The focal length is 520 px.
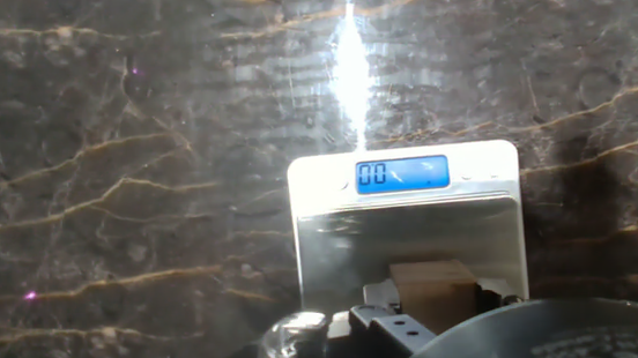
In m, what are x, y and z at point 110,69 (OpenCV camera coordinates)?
(-0.099, -0.052, 0.255)

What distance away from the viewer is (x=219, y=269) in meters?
0.26

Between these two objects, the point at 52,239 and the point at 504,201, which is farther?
the point at 52,239

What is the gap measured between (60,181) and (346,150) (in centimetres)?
13.9

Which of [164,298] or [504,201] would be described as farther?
[164,298]

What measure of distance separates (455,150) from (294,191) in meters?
0.08

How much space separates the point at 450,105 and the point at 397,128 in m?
0.03

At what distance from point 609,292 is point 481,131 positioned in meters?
0.10

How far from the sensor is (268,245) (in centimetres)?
25.6

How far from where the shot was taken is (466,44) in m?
0.24

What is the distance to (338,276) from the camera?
0.804 feet

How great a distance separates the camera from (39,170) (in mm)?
260

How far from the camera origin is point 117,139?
0.26 m

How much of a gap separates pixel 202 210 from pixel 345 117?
0.270 ft

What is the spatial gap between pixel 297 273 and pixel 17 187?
142 mm

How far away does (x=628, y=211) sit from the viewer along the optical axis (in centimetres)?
24.3

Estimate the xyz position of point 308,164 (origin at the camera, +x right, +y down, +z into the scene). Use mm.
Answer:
(-5, -7, 242)

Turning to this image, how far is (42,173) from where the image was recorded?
26.0 centimetres

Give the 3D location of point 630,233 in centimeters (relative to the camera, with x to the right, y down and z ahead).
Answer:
(14.8, 2.6, 24.4)

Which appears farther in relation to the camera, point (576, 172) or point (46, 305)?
point (46, 305)

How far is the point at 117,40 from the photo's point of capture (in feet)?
0.83
